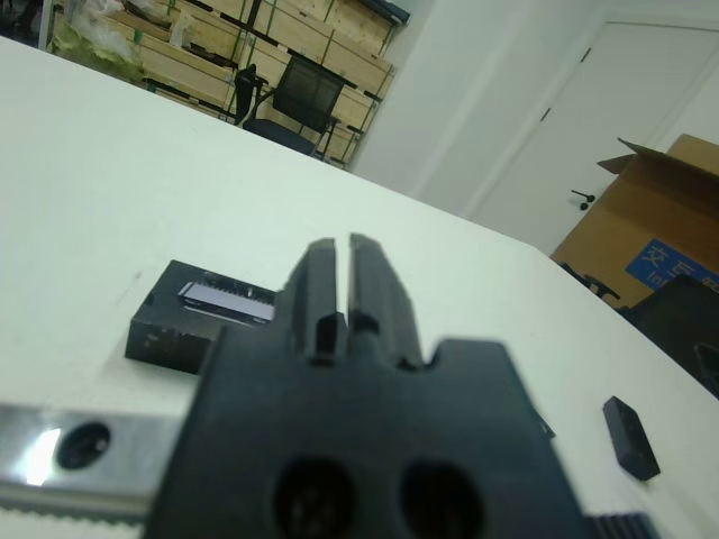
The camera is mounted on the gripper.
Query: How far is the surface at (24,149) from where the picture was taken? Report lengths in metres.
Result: 0.26 m
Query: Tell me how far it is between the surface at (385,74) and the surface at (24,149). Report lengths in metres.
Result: 2.74 m
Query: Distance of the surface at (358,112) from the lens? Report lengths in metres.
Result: 2.64 m
